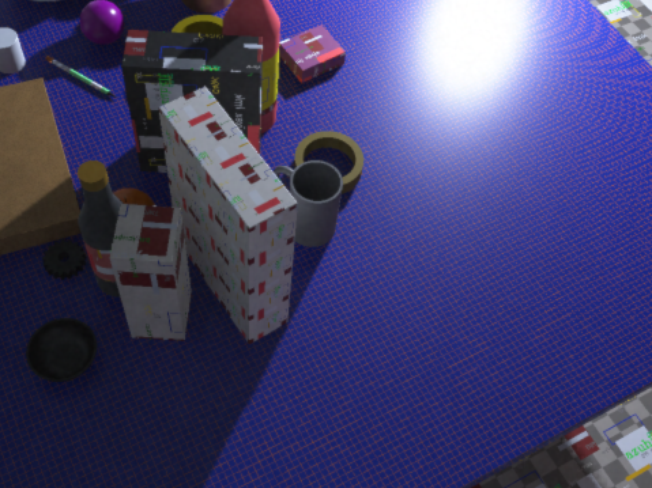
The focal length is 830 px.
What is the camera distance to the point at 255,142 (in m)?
1.119

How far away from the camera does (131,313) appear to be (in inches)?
38.71

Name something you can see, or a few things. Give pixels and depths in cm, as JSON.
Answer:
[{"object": "gear", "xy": [68, 265], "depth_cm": 107.2}, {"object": "mug", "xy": [315, 188], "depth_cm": 112.5}, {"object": "box", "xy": [185, 71], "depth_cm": 100.2}]

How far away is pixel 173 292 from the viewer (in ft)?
3.069

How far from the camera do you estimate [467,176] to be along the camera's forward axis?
1216mm

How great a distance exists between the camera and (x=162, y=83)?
102.1cm

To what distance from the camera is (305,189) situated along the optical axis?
1.124 m

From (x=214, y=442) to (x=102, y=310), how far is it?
22.7cm

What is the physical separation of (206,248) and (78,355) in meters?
0.207

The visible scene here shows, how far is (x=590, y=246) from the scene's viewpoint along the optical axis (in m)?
1.168

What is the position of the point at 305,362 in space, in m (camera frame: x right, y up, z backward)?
(-0.026, -0.148, -1.043)

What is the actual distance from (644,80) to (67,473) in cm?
104.3

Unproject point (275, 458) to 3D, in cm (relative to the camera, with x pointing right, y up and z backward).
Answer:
(-5.9, -25.1, -97.7)

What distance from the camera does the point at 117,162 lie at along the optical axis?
1181 millimetres
